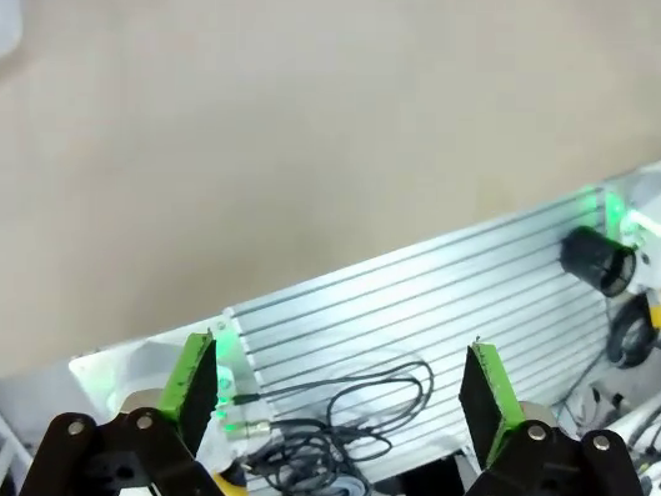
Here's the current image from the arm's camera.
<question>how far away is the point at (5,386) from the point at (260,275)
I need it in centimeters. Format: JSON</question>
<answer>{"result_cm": 146.8}</answer>
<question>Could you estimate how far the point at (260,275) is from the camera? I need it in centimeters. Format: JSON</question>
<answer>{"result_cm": 40.7}</answer>
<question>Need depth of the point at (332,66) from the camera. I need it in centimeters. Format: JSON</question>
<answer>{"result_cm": 35.7}</answer>
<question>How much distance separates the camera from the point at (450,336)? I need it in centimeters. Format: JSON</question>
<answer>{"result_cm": 65.3}</answer>
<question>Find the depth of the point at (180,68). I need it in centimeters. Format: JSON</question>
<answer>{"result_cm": 33.3}</answer>
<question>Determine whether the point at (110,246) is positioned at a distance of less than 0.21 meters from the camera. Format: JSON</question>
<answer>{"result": false}</answer>
